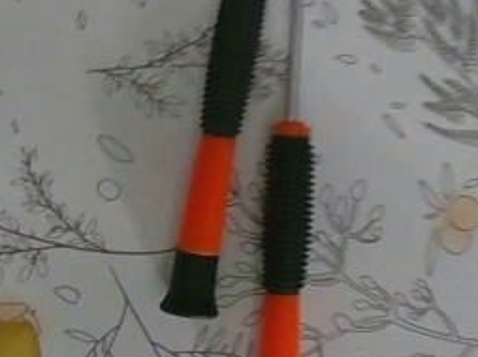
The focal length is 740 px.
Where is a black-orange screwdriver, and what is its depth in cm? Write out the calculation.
Pixel: (288, 160)
Edges: (264, 215), (311, 217)
Span in pixels = sqrt((311 - 264)**2 + (217 - 215)**2) = 47 px
Real span ~ 1.3 cm
Depth = focal length * real span / span in pixels = 740 * 1.3 / 47 = 20.5 cm
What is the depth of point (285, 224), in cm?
19.8
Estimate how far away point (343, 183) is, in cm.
21.1
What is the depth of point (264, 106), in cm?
20.9
